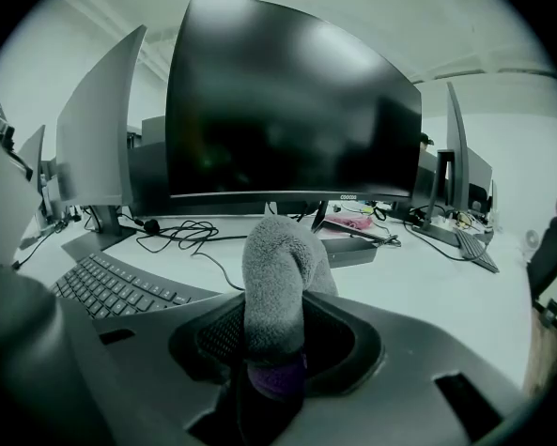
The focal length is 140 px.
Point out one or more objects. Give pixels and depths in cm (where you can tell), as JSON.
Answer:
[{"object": "keyboard", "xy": [114, 288]}, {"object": "grey fluffy cloth", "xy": [276, 283], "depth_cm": 8.4}]

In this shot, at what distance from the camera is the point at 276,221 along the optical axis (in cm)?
10.6

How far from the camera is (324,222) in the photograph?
1.158ft

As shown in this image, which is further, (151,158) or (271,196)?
(151,158)

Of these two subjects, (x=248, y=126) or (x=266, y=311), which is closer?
(x=266, y=311)

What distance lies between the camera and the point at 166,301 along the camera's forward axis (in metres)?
0.111

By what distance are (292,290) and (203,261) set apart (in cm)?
19.9

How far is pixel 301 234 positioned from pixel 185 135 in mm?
188

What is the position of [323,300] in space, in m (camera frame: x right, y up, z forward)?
(0.029, -0.049, 0.082)

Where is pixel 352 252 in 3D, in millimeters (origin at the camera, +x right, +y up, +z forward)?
(125, -49, 222)

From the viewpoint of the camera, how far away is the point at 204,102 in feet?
0.451

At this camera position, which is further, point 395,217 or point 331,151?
point 395,217

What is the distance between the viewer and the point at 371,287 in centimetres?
17.8

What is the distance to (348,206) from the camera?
646 mm

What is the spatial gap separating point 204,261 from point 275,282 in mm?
191

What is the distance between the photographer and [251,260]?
9.5 centimetres

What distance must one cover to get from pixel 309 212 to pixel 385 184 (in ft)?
0.801

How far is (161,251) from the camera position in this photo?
0.236 m
